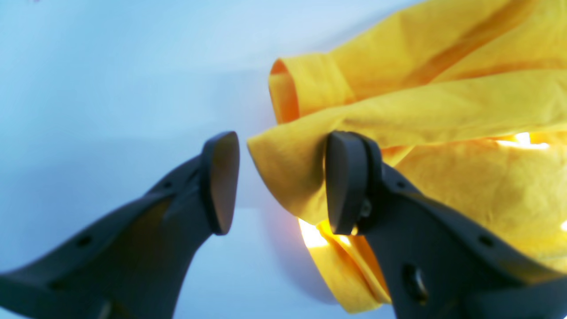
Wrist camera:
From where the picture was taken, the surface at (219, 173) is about 4 inches away.
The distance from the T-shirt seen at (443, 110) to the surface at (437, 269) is 3 inches.
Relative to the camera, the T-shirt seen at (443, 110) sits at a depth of 5 inches.
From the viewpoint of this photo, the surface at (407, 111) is 4 inches away.
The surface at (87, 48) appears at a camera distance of 7 inches.
